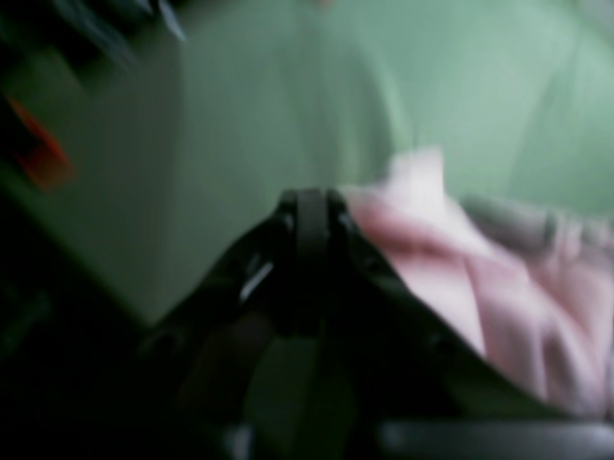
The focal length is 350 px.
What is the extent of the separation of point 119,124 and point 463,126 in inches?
13.18

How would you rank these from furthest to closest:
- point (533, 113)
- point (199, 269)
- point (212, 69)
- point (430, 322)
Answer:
point (533, 113), point (212, 69), point (199, 269), point (430, 322)

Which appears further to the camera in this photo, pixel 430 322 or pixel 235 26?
pixel 235 26

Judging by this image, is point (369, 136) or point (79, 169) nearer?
point (79, 169)

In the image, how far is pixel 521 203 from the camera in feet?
1.13

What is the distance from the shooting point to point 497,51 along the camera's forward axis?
1.427 ft

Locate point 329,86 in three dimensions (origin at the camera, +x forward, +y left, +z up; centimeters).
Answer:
(35.5, -2.2, 14.6)

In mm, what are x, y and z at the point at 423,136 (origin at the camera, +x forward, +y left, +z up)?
(355, -118, 95)

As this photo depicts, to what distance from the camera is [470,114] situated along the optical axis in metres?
0.38

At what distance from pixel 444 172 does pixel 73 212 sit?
32.2 centimetres

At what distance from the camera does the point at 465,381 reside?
0.06m

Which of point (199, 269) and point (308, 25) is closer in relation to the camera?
point (199, 269)

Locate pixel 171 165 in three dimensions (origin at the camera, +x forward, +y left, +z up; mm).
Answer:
(286, 112, 53)

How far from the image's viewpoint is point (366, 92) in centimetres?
36.2

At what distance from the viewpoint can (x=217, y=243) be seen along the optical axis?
0.882 ft

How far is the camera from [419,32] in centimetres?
41.7

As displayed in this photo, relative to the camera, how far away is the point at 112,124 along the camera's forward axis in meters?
0.29

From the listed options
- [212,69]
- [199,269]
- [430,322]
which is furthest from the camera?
[212,69]

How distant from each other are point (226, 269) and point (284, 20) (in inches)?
14.96

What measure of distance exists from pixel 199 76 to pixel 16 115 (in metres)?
0.15

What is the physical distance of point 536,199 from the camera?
352 millimetres

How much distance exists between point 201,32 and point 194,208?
194 mm

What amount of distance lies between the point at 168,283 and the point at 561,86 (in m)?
0.51
